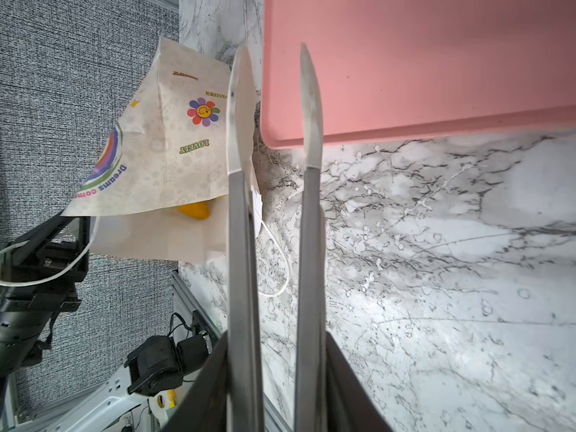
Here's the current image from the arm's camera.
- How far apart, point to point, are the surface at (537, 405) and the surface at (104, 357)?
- approx. 91.6 cm
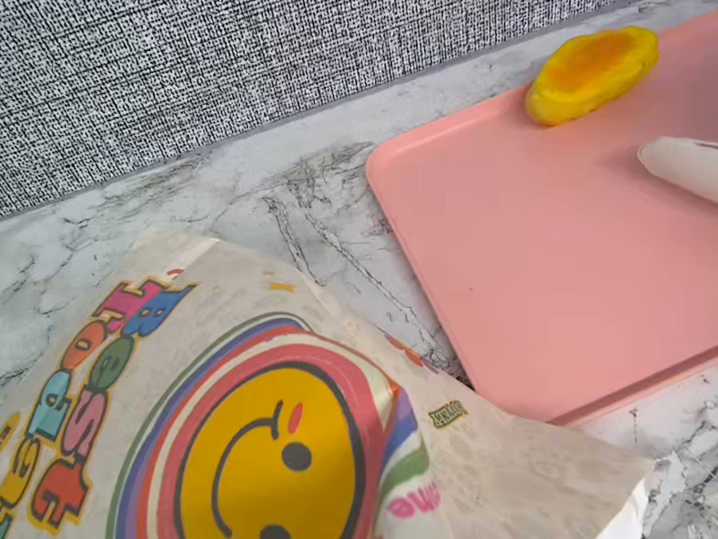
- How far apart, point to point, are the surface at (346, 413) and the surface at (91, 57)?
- approx. 45.9 cm
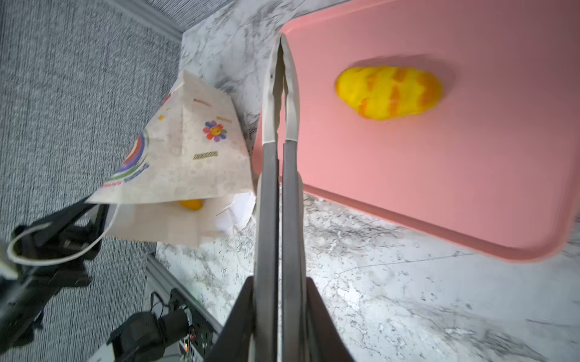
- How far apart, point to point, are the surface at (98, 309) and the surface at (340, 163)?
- approx. 84.1 cm
